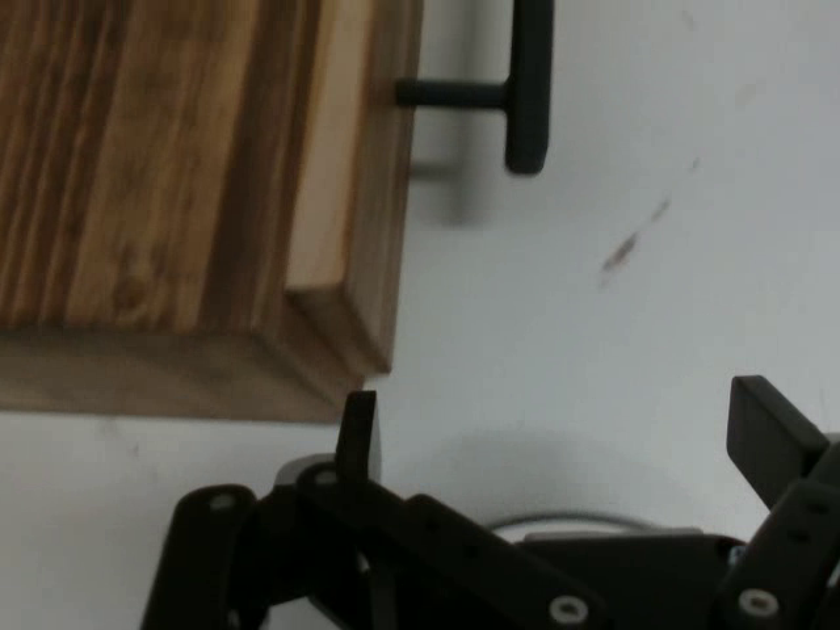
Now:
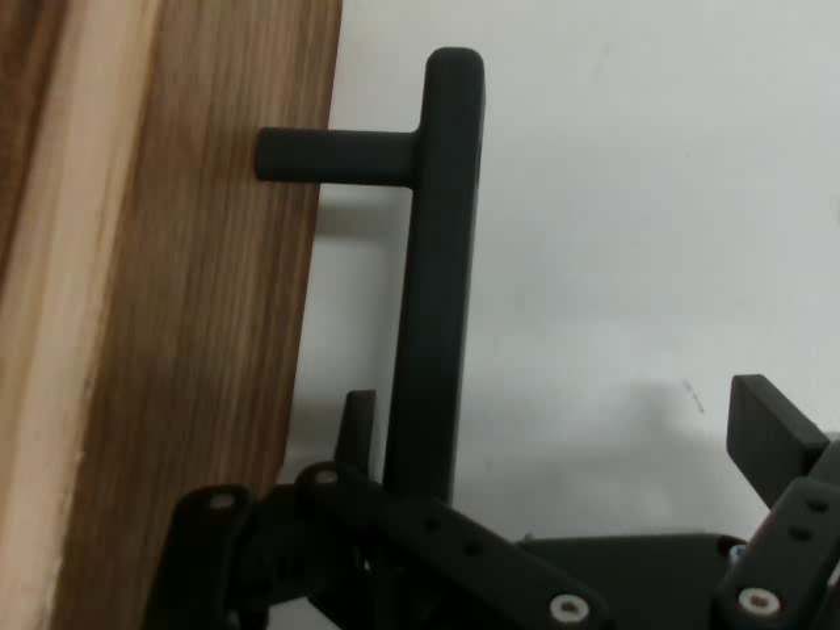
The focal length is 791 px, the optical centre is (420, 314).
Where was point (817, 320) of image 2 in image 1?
out of view
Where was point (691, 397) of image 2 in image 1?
[686, 24]
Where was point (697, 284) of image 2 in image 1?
out of view
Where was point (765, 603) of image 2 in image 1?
on the gripper
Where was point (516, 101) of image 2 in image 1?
out of view
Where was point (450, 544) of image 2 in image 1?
on the gripper
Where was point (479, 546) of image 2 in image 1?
on the gripper
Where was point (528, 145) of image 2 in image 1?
out of view
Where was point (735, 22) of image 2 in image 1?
out of view
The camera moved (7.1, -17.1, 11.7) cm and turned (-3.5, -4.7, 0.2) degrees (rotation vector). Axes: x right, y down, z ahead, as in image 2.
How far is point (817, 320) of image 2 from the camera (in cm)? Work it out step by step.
Match in image 1: out of view, so can't triangulate
Depth ~ 21.6 cm
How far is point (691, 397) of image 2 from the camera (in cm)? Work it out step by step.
Match in image 1: (686, 24)
Lens distortion: small
With the camera's turn undone = (686, 24) rotated by (3.5, 4.7, -0.2) degrees = (767, -44)
Parallax in y = -44 - 397 = -441 px
Pixels from centre = -44 - 314 = -358 px
Depth = (focal length * move down - pixels from centre * move ahead) / parallax = (791 * (-17.1) - (-358) * 11.7) / (-441) = (-13526.1 - (-4188.6)) / (-441) = -9337.5 / (-441) = 21.2 cm
